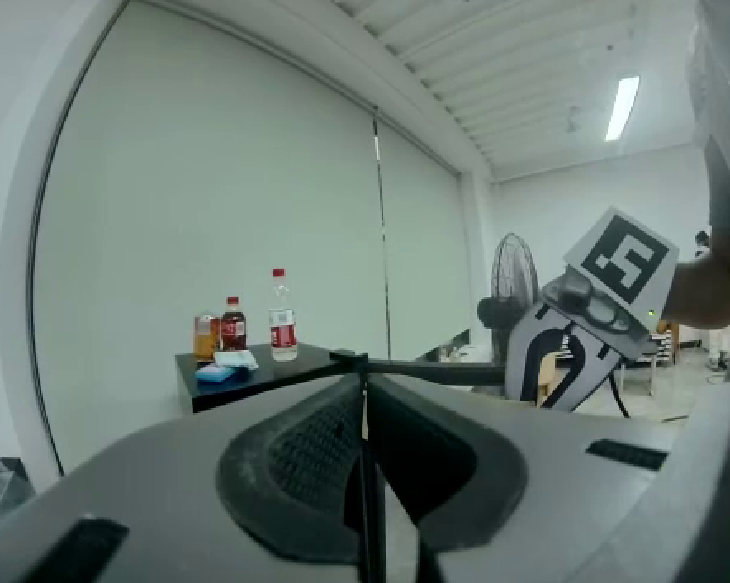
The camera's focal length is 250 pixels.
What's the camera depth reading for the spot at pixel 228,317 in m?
0.55
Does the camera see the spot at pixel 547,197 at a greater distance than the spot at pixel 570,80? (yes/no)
yes
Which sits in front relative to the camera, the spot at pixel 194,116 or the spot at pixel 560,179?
spot at pixel 194,116
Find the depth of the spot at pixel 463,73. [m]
1.63
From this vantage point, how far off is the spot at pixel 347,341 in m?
1.42
